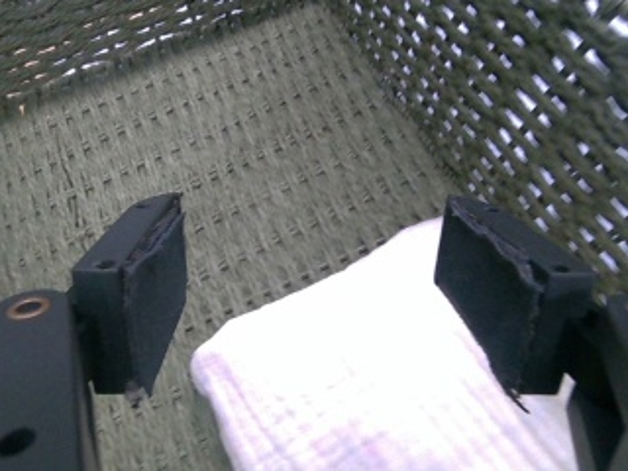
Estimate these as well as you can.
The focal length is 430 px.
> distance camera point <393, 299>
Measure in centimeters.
18.1 centimeters.
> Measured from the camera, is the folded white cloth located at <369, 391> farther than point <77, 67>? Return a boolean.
False
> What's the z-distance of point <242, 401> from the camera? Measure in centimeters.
16.4 centimeters.
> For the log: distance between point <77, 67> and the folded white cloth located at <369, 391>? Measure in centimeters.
25.6 centimeters.
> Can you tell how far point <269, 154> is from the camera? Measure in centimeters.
23.7 centimeters.
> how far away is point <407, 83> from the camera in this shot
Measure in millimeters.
232 millimeters.
